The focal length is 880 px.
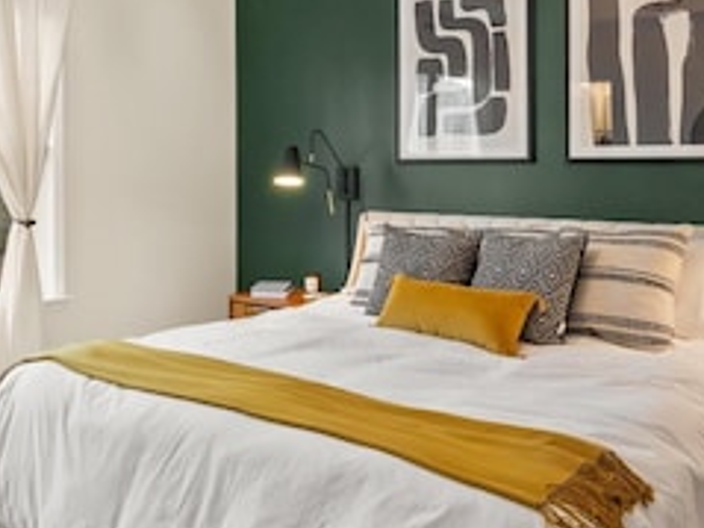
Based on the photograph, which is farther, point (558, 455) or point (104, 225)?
point (104, 225)

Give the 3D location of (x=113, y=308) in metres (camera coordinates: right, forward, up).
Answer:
(-1.28, 4.65, -0.23)

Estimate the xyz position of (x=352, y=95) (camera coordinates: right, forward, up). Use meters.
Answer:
(-0.01, 4.65, 0.90)

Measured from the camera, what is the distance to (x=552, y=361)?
2897mm

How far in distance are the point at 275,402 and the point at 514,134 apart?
2.27m

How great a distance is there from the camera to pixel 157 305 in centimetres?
489

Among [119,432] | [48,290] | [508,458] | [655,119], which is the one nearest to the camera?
[508,458]

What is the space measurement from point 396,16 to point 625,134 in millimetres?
1336

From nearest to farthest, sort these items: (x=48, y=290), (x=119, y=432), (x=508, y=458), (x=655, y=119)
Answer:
(x=508, y=458) < (x=119, y=432) < (x=655, y=119) < (x=48, y=290)

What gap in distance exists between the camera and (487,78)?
13.6ft

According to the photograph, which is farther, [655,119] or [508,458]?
[655,119]

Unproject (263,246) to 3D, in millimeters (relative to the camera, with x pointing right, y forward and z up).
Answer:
(-531, 5162, 116)

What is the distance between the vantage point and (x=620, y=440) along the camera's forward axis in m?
2.10

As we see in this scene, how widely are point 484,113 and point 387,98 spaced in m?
0.58

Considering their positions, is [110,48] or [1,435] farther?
[110,48]

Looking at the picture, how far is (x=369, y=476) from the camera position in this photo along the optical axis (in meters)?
1.92

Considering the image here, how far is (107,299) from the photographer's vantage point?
4611 mm

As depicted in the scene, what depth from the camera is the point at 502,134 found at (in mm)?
4132

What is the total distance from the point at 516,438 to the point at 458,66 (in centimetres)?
258

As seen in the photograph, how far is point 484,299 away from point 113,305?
2.28 metres

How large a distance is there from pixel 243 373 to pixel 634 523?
3.76ft

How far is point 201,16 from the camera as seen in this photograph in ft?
16.2

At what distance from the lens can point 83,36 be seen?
433 centimetres
